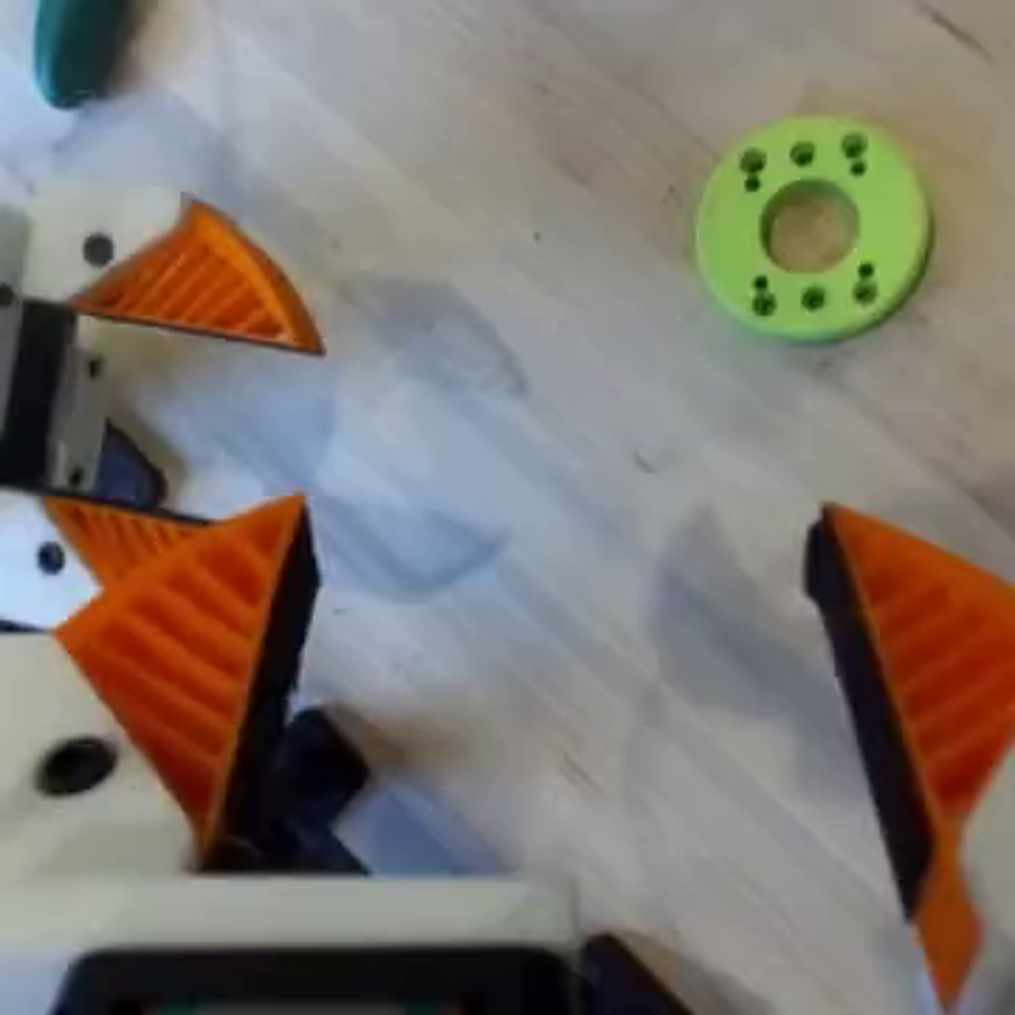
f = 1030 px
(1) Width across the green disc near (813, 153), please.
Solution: 8.9 centimetres
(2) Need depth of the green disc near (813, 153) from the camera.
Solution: 40.8 centimetres
